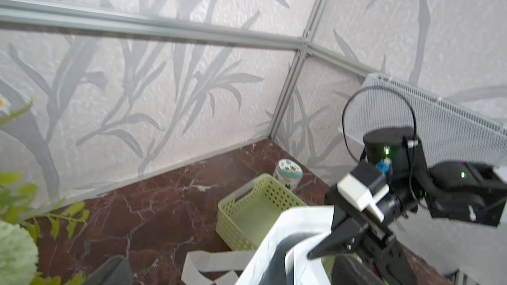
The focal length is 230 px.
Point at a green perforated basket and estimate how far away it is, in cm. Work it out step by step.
Position in the image: (250, 209)
Edges: (222, 238), (283, 185)
Apparent span = √((283 − 222)² + (238 − 185)²) = 81 px
Real span ≈ 22.2 cm
Distance from the camera = focal length × real span ÷ apparent span = 230 × 22.2 ÷ 81 = 63.0 cm
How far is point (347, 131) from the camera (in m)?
0.796
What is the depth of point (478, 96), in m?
0.572
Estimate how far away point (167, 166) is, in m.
0.728
